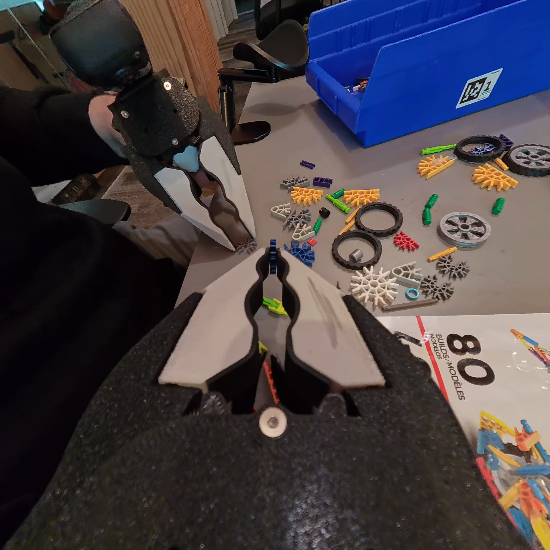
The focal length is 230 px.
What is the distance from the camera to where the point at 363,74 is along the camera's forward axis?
39.6 centimetres

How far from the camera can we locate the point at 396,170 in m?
0.27

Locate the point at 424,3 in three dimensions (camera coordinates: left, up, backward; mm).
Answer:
(-224, 406, -346)

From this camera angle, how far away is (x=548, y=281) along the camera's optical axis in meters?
0.17

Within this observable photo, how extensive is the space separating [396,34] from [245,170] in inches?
12.92

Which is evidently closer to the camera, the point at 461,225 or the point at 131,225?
the point at 461,225

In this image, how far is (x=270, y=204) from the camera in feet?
0.94

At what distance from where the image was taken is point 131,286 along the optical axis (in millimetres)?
259

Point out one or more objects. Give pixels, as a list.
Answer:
- blue connector (272, 256)

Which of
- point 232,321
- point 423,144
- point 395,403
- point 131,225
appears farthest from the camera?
point 131,225

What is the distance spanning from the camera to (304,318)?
84 mm

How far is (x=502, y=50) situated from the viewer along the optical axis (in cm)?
24.3

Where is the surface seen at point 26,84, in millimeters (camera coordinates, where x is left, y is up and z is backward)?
(2150, 1652, -1997)

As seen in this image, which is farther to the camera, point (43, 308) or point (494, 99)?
point (494, 99)

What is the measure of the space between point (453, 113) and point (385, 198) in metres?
0.17

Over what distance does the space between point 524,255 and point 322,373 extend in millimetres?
231

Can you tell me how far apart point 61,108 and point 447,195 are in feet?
1.42

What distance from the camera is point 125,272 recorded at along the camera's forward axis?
0.26 metres
